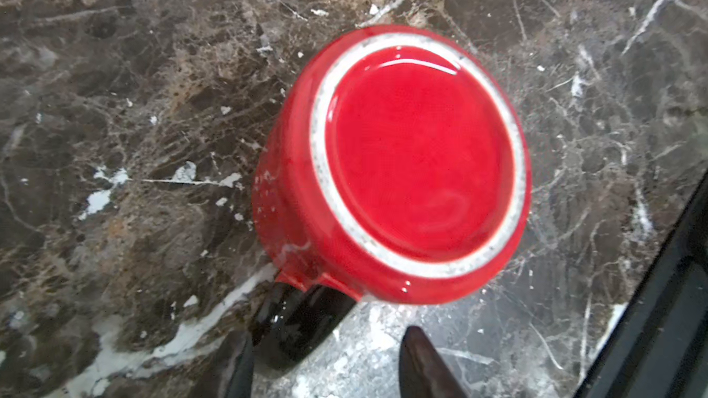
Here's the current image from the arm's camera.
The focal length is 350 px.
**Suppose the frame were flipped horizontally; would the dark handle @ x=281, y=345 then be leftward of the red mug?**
no

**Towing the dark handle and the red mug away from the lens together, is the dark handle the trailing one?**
no

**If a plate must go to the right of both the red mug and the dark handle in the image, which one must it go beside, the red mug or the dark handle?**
the red mug

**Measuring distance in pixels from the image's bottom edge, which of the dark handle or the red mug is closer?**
the dark handle

